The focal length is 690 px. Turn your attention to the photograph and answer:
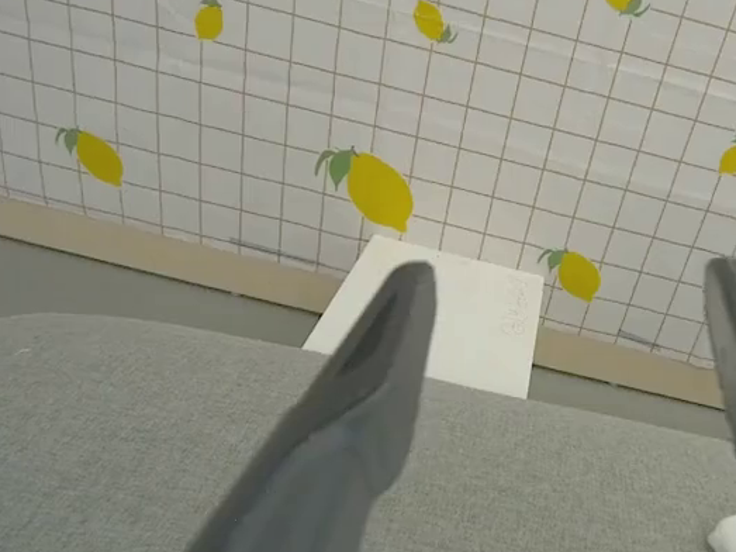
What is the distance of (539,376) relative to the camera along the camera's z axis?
914 millimetres

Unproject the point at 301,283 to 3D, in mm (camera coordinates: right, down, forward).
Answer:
(-83, 8, 961)

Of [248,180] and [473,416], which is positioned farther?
[248,180]

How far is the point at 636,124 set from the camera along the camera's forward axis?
28.07 inches

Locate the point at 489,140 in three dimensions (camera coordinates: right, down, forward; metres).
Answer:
(0.135, -0.156, 0.775)

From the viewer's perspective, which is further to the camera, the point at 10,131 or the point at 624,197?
the point at 10,131

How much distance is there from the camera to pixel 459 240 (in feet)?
2.809

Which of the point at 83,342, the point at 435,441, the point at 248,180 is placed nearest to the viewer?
the point at 435,441

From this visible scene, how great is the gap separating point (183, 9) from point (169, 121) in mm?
139

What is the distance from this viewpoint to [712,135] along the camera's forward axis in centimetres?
69.4

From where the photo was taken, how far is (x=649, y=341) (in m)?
0.852

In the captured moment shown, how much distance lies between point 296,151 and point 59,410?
1.844 ft

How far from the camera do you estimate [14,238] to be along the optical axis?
1.053 m

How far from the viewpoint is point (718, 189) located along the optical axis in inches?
28.42

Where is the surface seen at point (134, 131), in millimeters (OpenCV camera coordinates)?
(-272, -175, 904)

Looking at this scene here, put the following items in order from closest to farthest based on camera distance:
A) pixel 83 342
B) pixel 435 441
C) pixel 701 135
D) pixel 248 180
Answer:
pixel 435 441
pixel 83 342
pixel 701 135
pixel 248 180

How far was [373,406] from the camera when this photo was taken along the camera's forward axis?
0.095 m

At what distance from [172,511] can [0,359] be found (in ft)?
0.425

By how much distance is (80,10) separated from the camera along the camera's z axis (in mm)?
836

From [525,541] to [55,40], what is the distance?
0.807 m

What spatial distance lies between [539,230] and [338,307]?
0.834ft

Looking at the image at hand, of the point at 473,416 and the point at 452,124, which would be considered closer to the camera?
the point at 473,416

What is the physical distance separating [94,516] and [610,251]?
655mm
